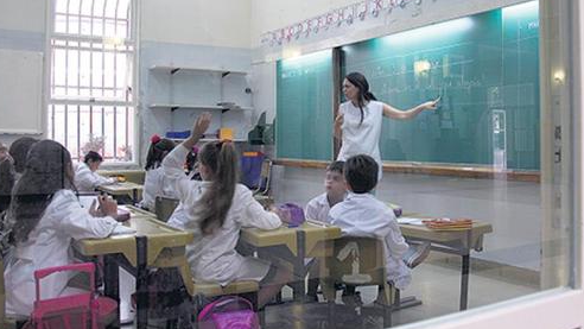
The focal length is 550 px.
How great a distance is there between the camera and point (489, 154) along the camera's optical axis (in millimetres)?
4097

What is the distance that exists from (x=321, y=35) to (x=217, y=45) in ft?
7.22

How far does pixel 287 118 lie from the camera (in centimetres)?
389

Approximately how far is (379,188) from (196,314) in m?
1.44

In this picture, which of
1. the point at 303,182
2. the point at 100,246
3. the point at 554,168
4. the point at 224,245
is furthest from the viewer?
the point at 303,182

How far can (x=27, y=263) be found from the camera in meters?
2.05

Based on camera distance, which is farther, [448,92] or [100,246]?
[448,92]

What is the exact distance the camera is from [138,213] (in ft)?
8.64

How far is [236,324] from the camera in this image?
189 centimetres

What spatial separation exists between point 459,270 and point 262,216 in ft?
3.40

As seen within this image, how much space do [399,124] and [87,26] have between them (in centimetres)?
313

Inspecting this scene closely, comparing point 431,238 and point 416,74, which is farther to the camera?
point 416,74

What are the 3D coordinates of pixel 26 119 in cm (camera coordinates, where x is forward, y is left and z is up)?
(208, 97, 17)

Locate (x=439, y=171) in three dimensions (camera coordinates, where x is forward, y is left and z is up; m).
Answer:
(4.50, -1.22, -0.06)

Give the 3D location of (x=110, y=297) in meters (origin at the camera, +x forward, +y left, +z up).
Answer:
(2.26, 0.73, -0.54)

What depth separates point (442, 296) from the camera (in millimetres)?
1560

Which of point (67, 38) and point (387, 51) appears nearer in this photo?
point (67, 38)

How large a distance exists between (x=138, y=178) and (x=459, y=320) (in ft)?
6.40

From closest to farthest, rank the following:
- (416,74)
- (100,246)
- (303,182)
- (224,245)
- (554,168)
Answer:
(554,168)
(100,246)
(224,245)
(303,182)
(416,74)

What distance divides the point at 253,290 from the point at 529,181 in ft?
4.83

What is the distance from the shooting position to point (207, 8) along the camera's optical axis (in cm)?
270

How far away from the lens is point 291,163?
3.77 meters

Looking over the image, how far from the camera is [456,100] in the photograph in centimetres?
438
